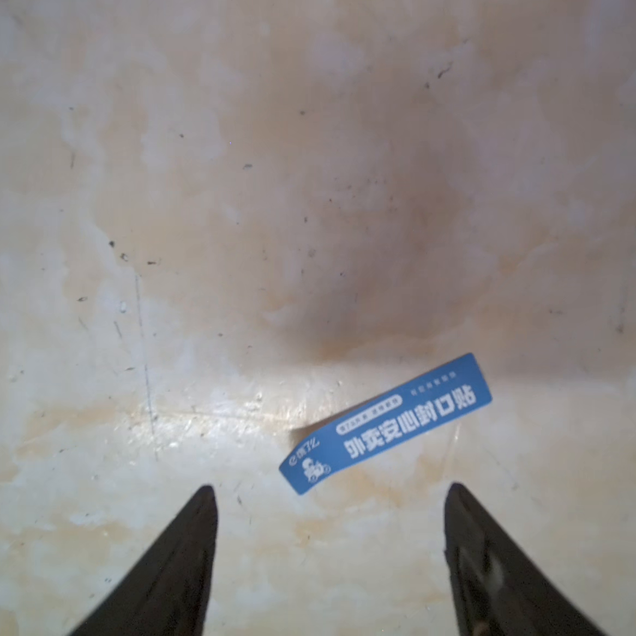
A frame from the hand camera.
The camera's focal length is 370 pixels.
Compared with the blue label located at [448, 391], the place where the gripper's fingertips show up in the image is lower.
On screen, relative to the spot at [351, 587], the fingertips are higher.
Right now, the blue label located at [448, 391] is 6.2 centimetres from the gripper tips.
